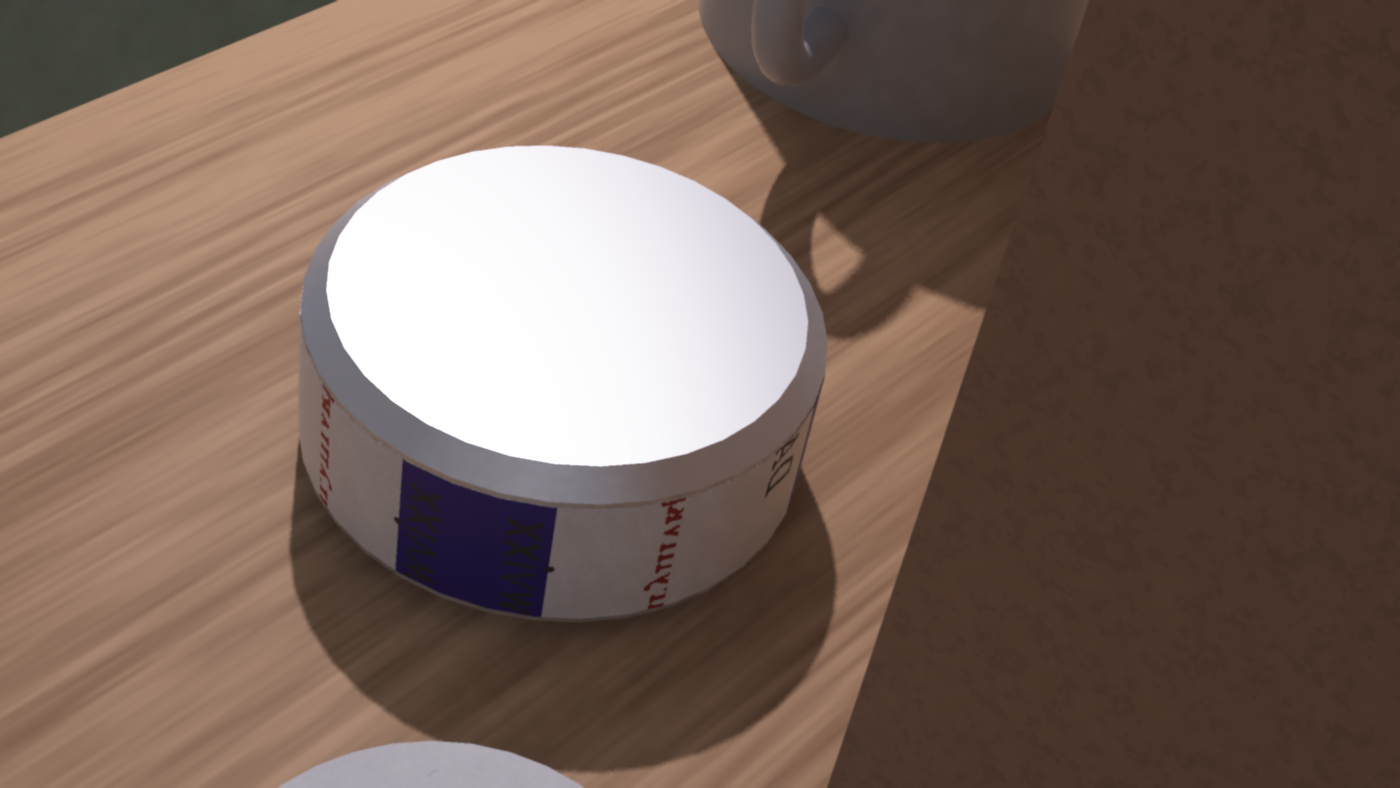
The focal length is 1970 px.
Which of the surface at (7, 253) or the can @ (556, 382) is the shorter distance from the camera? Reply in plain English. -> The can @ (556, 382) is nearer the lens.
how far away is the surface at (1330, 779) from the camera in this shot
Answer in cm. A rough figure will do. Reply in plain English. -> It's roughly 21 cm from the lens.
Is the surface at (1386, 91) less than 30 cm out from the lens? True or false? -> True.
